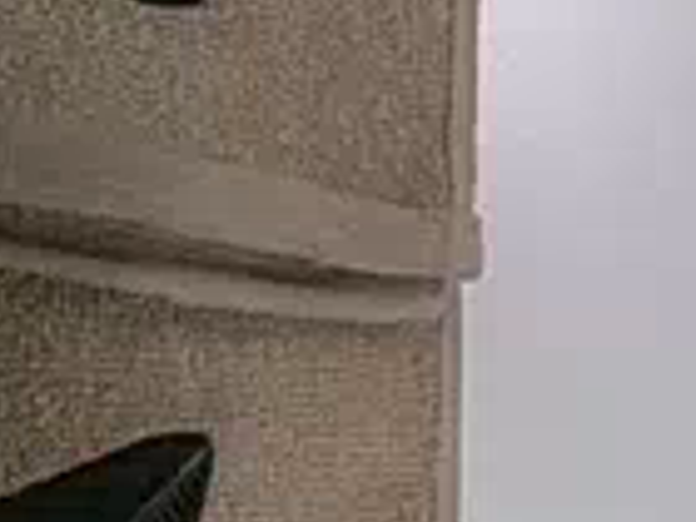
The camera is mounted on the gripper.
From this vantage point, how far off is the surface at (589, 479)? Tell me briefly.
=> 29.6 centimeters from the camera.
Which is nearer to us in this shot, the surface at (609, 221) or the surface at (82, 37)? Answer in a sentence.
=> The surface at (82, 37) is the nearer one.
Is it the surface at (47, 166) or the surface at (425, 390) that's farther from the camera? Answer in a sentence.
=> That's the surface at (425, 390).
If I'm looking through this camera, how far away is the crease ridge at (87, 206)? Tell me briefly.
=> Looks like 21.0 centimeters.
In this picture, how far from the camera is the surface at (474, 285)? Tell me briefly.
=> 28.5 centimeters, roughly.
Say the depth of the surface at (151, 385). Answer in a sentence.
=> That's 22.7 centimeters.
